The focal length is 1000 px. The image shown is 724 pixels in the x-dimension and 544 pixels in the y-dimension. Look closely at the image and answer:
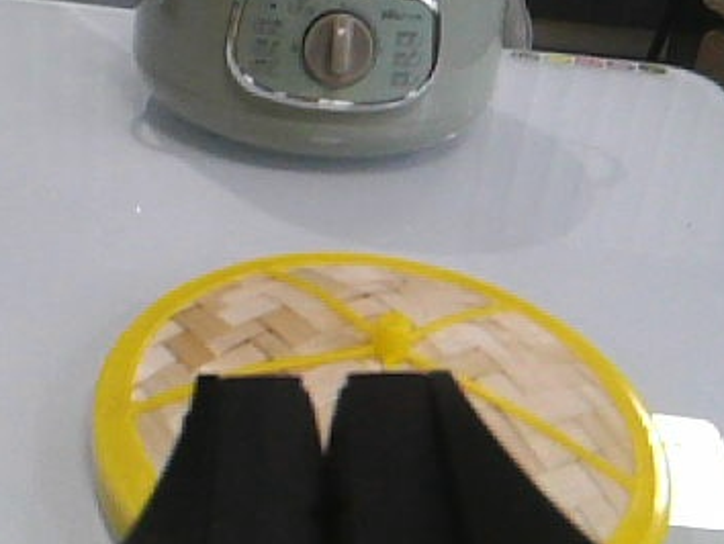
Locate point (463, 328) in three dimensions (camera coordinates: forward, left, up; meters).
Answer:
(0.422, -0.042, -0.023)

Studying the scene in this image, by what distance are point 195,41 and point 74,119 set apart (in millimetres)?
111

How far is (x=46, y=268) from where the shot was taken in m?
0.480

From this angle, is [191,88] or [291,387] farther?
[191,88]

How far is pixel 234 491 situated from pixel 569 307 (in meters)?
0.438

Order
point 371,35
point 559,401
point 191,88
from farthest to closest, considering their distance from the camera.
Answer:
1. point 191,88
2. point 371,35
3. point 559,401

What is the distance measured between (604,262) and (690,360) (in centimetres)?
9.0

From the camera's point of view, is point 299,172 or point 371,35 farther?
point 299,172

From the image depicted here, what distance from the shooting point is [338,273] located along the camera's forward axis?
45.8 centimetres

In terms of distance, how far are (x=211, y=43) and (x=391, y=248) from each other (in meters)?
0.158

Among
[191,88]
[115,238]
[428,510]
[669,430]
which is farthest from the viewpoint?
[191,88]

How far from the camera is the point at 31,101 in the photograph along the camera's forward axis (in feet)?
2.132

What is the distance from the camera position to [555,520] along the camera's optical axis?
3.54 inches

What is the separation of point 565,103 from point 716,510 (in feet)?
1.442

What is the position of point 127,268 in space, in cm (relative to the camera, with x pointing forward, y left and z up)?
(49.0, 11.5, 0.1)

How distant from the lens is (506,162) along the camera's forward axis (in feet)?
2.178

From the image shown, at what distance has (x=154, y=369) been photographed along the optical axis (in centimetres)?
38.9

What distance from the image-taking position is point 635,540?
0.352 meters

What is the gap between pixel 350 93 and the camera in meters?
0.564

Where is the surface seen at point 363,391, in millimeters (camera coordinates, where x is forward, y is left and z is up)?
(113, 0, -13)

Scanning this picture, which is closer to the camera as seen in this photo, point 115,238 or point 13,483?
point 13,483

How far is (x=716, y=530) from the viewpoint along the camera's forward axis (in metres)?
0.394

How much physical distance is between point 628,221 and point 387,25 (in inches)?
7.47
